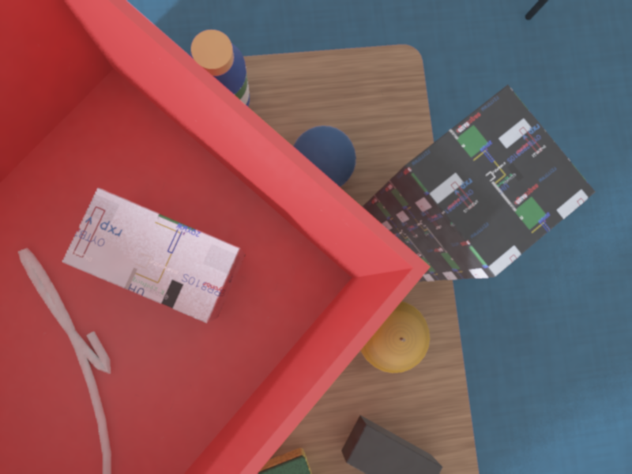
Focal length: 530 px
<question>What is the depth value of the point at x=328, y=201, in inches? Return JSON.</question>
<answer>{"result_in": 11.2}</answer>
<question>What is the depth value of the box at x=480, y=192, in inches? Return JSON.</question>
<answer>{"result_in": 11.6}</answer>
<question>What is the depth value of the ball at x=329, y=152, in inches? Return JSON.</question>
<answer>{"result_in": 17.2}</answer>
